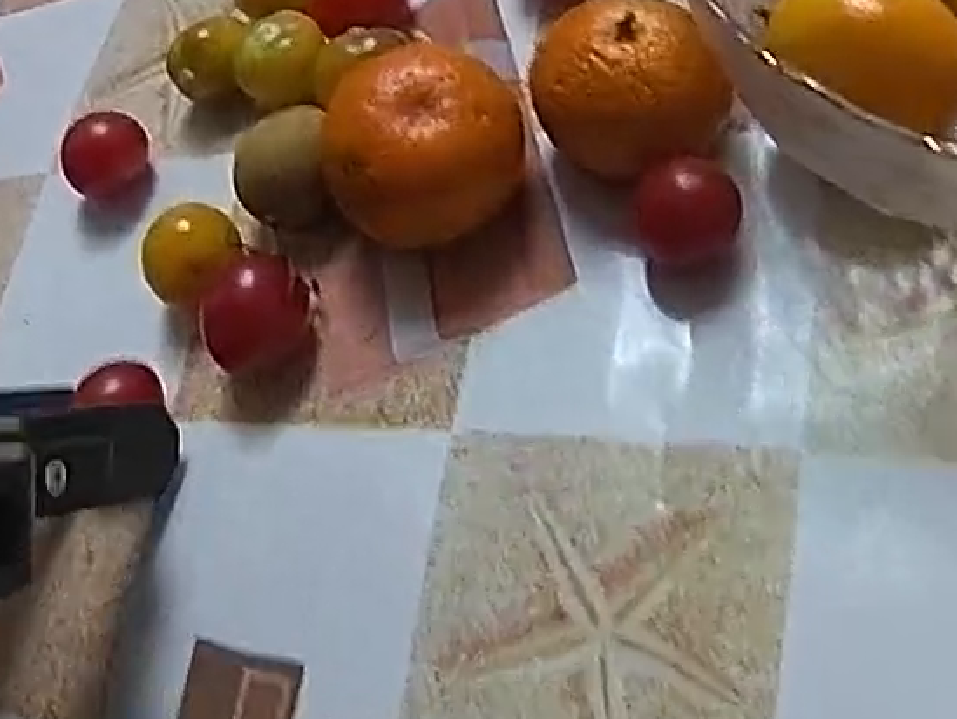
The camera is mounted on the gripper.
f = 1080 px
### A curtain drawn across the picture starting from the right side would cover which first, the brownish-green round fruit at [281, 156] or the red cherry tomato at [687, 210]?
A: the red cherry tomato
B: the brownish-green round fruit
A

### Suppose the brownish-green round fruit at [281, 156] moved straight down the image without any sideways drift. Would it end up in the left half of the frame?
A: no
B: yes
B

